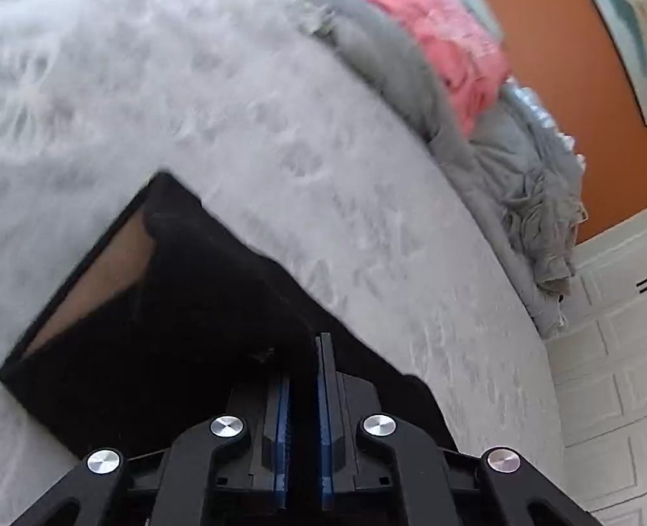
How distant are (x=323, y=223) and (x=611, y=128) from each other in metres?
2.296

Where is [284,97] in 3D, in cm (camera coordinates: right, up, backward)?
(-5.1, 21.9, -49.6)

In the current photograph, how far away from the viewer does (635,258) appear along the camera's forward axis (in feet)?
6.815

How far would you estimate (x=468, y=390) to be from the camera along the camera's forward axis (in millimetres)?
588

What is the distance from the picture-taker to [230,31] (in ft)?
1.506

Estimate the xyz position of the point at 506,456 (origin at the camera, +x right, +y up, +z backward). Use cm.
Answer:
(3.9, -4.1, -7.1)

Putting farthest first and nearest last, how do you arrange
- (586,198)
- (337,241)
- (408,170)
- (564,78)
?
(586,198)
(564,78)
(408,170)
(337,241)

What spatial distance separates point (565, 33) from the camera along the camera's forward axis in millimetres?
1544

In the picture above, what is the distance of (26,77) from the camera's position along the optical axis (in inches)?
7.71

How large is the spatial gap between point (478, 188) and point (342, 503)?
1295 mm

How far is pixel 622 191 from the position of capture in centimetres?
203.7

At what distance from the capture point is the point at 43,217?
7.31 inches

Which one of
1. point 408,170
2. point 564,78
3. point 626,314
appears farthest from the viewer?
point 626,314

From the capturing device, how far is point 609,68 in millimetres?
1586

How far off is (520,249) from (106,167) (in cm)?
150.8

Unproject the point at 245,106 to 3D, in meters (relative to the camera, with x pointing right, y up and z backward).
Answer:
(-0.085, 0.172, -0.410)

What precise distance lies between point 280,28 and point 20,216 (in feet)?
1.932

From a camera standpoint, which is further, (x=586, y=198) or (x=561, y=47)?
(x=586, y=198)

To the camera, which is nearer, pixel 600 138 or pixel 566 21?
pixel 566 21

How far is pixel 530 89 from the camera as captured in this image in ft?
5.872

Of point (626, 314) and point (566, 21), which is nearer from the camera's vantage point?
point (566, 21)

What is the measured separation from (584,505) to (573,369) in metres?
0.846

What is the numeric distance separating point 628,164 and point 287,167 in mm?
2511
